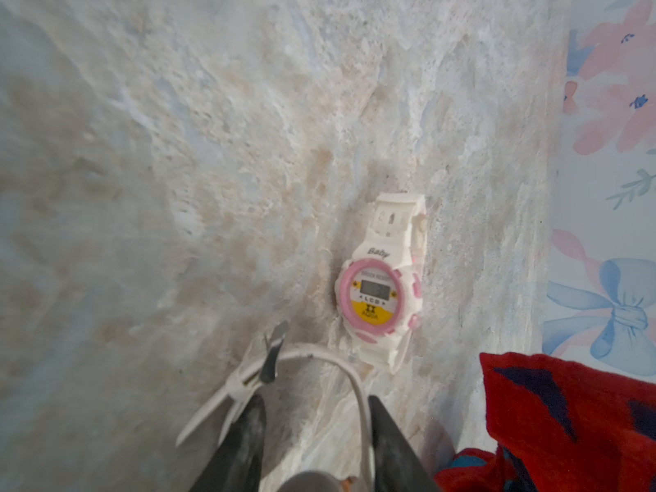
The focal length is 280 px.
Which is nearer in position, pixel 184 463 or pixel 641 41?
pixel 184 463

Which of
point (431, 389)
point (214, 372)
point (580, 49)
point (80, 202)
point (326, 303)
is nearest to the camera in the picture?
point (80, 202)

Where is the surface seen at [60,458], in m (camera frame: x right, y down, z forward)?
(-0.063, 0.046, 0.060)

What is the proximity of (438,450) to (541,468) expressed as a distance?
0.08 m

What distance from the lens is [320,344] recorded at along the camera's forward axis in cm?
11.3

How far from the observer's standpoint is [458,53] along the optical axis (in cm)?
16.3

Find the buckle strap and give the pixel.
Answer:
(311,353)

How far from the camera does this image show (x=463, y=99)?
0.17 meters

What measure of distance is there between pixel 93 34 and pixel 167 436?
0.10m

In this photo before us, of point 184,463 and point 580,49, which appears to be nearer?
point 184,463

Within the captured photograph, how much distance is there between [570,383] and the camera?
0.15 m

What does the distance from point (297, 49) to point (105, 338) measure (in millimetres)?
98

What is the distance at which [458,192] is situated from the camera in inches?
7.09

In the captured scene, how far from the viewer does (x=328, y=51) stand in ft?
0.33

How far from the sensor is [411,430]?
170mm

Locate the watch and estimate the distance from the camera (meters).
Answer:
[379, 294], 0.102 meters

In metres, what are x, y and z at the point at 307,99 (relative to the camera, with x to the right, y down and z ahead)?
(-0.007, -0.048, 0.098)

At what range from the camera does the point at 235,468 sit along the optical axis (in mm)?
63

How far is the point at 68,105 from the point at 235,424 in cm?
8.3
